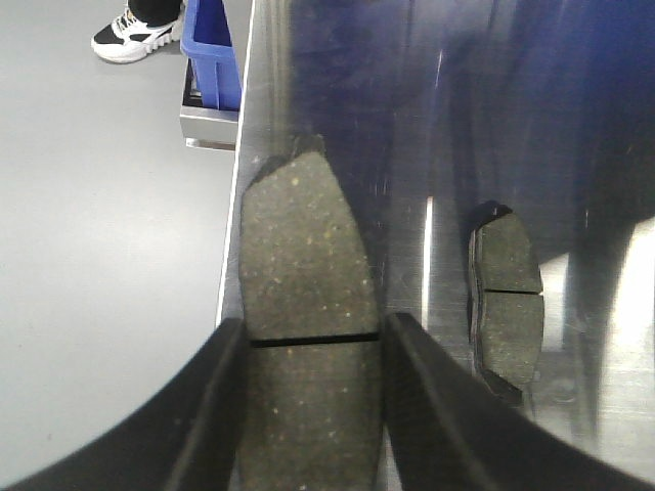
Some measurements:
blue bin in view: Yes
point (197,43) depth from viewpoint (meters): 0.706
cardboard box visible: No
